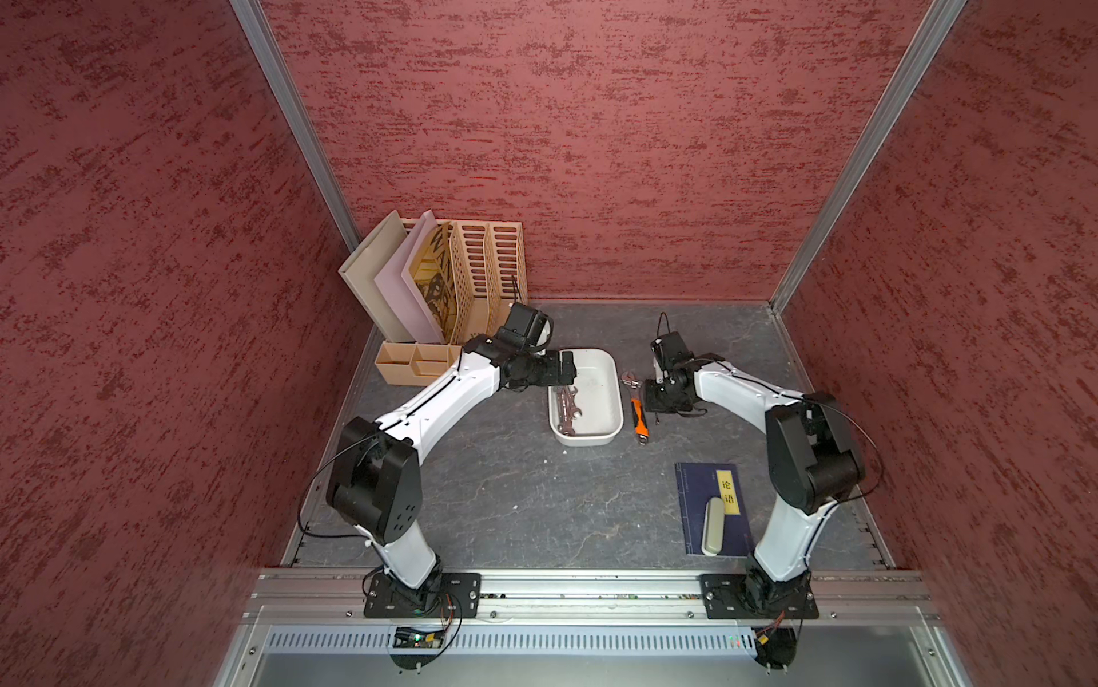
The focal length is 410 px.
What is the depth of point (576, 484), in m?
0.89
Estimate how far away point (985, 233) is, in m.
0.66
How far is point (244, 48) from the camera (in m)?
0.73
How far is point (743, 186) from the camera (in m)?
0.98
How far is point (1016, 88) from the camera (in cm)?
61.7
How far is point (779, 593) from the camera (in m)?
0.65
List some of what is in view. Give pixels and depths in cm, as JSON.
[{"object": "orange handled adjustable wrench", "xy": [641, 431], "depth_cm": 96.1}, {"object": "brown illustrated comic book", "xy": [437, 269], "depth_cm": 101.1}, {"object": "beige eraser case", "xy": [713, 536], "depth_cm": 79.6}, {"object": "grey-green folder board", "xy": [360, 273], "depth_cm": 89.0}, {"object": "lilac folder board", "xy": [393, 285], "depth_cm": 90.9}, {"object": "aluminium front rail frame", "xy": [531, 627], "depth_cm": 74.4}]
